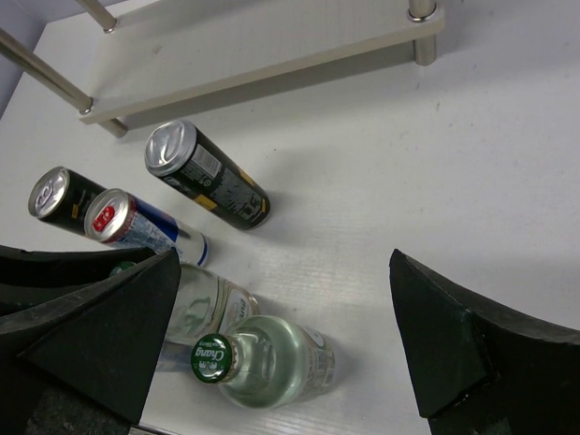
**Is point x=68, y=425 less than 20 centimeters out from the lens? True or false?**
True.

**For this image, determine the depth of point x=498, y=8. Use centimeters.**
41.0 centimeters.

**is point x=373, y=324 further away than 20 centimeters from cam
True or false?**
True.

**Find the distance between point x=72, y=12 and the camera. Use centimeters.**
78.8 centimeters.

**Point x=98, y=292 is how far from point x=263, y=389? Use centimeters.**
15.2 centimeters.

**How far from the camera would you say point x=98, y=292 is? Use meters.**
0.099 meters.

